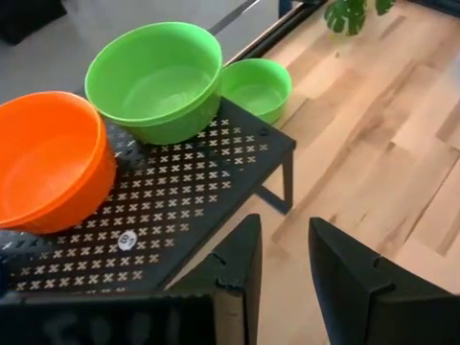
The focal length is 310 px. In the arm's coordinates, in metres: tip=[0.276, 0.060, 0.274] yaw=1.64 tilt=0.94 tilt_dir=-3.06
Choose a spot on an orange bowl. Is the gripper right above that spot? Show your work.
Orange bowl: at (34, 164)
Going straight down, the gripper lands at: (275, 331)
Error right in the picture ≈ -0.214 m
Error up in the picture ≈ 0.114 m
Picture right, in the arm's axes = (cos(yaw), sin(yaw)) = (cos(1.64), sin(1.64)) = (-0.069, 0.998)
Picture up, in the arm's axes = (-sin(yaw), cos(yaw)) = (-0.998, -0.069)
Move = error right * picture right + error up * picture up = -0.214 * (-0.069, 0.998) + 0.114 * (-0.998, -0.069) = (-0.099, -0.221) m
Target = tip + move = (0.276, 0.060) + (-0.099, -0.221) = (0.177, -0.161) m
Length of the move = sqrt((-0.099)^2 + (-0.221)^2) = 0.242 m
Lined up (within 0.02 m)? 0.242 >= 0.02, so no
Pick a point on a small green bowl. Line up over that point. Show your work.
Small green bowl: at (255, 80)
Going straight down, the gripper lands at: (275, 331)
Error right in the picture ≈ -0.024 m
Error up in the picture ≈ 0.371 m
Picture right, in the arm's axes = (cos(yaw), sin(yaw)) = (cos(1.64), sin(1.64)) = (-0.069, 0.998)
Picture up, in the arm's axes = (-sin(yaw), cos(yaw)) = (-0.998, -0.069)
Move = error right * picture right + error up * picture up = -0.024 * (-0.069, 0.998) + 0.371 * (-0.998, -0.069) = (-0.369, -0.050) m
Target = tip + move = (0.276, 0.060) + (-0.369, -0.050) = (-0.093, 0.010) m
Length of the move = sqrt((-0.369)^2 + (-0.050)^2) = 0.372 m
Lined up before moving (within 0.02 m)? 0.372 >= 0.02, so no
